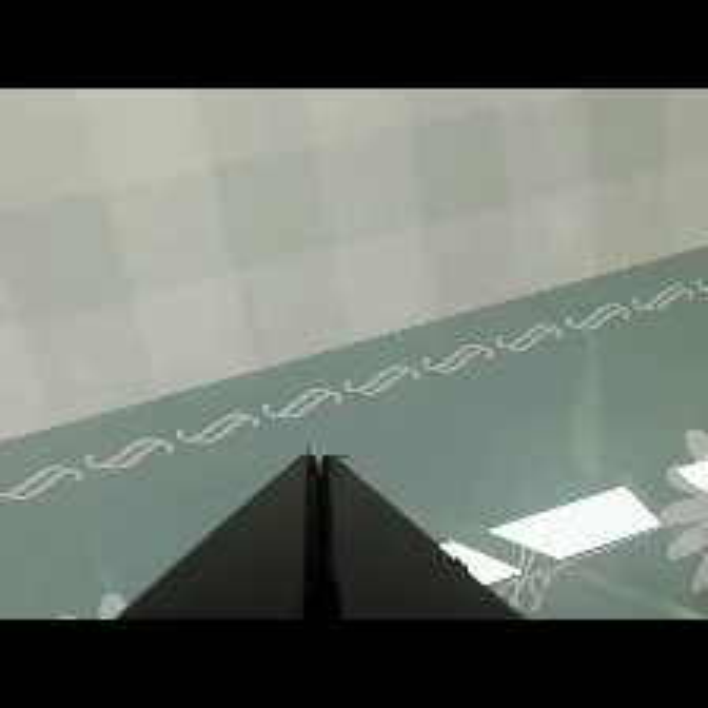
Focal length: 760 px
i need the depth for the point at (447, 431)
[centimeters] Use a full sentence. The point at (447, 431) sits 33.2 cm from the camera.
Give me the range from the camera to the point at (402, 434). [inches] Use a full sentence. The range from the camera to the point at (402, 434) is 12.8 in.
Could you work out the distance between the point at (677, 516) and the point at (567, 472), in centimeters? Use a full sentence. The straight-line distance between the point at (677, 516) and the point at (567, 472) is 7.4 cm.
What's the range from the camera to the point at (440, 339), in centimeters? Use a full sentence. In camera coordinates, the point at (440, 339) has a depth of 32.2 cm.
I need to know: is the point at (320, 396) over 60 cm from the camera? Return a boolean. False
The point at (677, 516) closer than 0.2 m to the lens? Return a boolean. False
